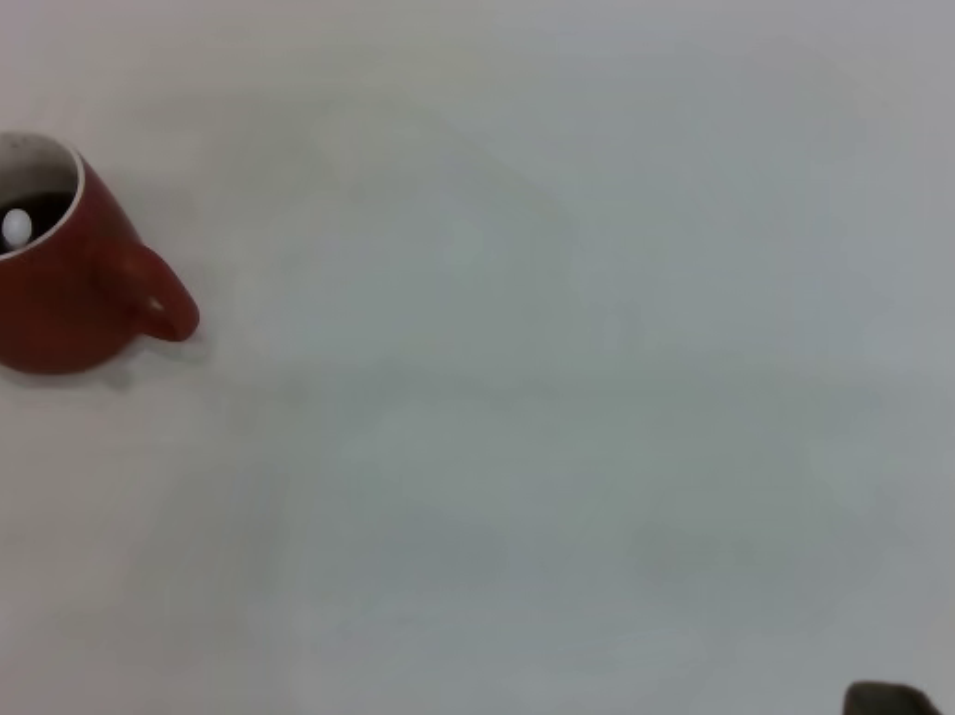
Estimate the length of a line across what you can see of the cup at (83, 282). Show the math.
True size ≈ 10.6 cm
Edges: (83, 157), (83, 370)
Size in the image = 370 - 157 = 213 px
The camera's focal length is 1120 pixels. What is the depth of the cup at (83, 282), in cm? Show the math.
Distance from the camera = focal length * true size / size in the image = 1120 * 10.6 / 213 = 55.7 cm
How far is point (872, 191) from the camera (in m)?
0.619
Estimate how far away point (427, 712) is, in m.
0.474
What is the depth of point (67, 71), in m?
0.648
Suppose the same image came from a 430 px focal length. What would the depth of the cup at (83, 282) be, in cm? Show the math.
Distance from the camera = focal length * true size / size in the image = 430 * 10.6 / 213 = 21.4 cm
